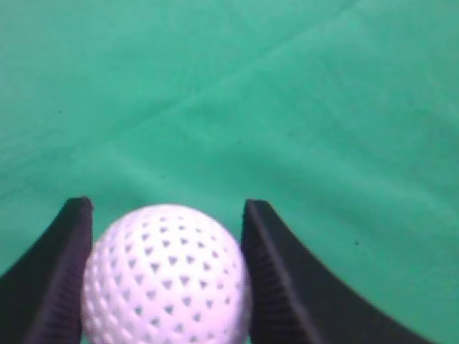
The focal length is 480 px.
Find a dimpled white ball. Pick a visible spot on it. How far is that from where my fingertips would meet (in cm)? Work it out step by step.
Where the fingertips would meet: at (171, 238), depth ≈ 12.0 cm
Dimpled white ball: at (166, 284), depth ≈ 9.3 cm
Ahead = object depth − fingertip depth = 9.3 − 12.0 = -2.7 cm
Right of the fingertips ≈ -0.1 cm
Down from the fingertips ≈ 0.2 cm
Distance = √(ahead² + right² + down²) = √((-2.7)² + (-0.1)² + 0.2²) = 2.7 cm
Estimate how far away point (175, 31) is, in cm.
22.3
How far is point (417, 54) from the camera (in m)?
0.225
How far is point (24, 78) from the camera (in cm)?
22.4
